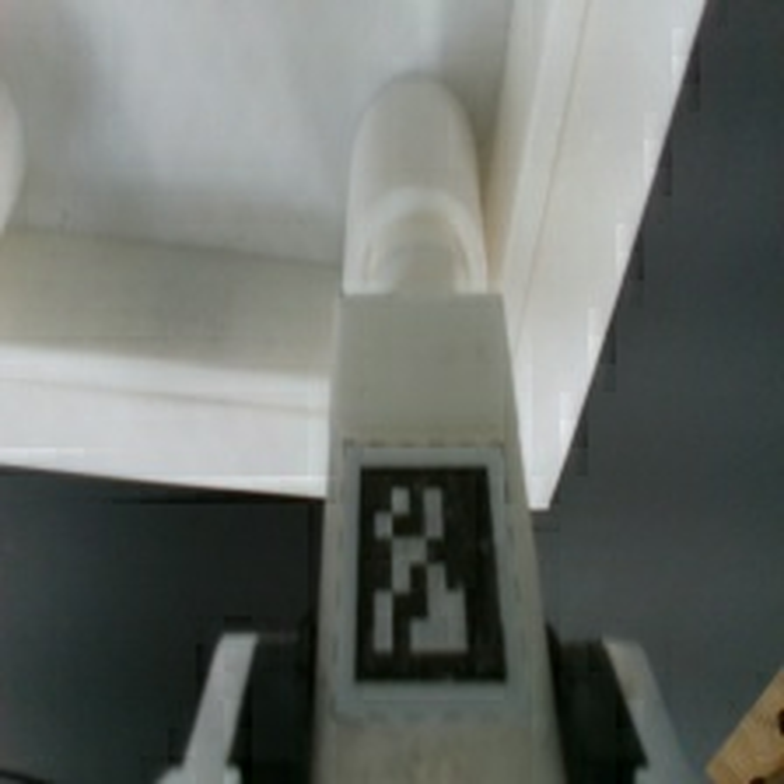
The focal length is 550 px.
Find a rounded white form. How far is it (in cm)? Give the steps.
Pixel: (421, 194)
Opposite edges: (351, 185), (477, 185)
Size in pixels = 477 - 351 = 126 px
Real size: about 3.0 cm
Distance from the camera = focal length * real size / size in pixels = 550 * 3.0 / 126 = 13.1 cm
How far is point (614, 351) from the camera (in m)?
0.178
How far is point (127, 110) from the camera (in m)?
0.138
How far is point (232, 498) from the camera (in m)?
0.207
